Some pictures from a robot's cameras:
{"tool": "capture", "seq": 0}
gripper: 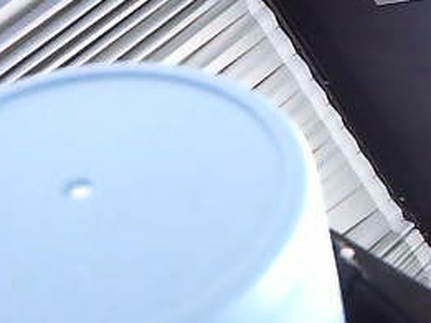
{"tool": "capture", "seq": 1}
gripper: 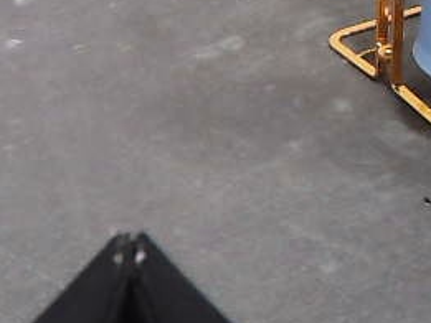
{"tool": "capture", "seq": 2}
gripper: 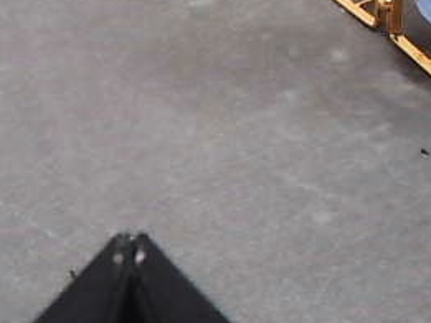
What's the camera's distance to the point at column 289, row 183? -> about 309 mm
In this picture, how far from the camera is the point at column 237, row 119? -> about 345 mm
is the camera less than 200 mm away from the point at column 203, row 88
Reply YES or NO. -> NO
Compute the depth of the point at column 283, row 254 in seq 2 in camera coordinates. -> about 281 mm
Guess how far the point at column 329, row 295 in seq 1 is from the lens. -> about 289 mm
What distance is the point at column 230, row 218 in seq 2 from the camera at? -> about 297 mm
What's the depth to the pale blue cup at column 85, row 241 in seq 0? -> about 89 mm
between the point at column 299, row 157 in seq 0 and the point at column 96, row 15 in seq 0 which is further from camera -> the point at column 96, row 15 in seq 0
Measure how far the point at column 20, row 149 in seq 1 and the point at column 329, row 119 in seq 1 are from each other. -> about 160 mm
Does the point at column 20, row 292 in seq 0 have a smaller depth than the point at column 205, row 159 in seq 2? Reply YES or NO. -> YES
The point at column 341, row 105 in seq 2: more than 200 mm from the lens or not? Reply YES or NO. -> YES
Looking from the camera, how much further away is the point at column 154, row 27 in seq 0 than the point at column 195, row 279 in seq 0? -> about 2445 mm
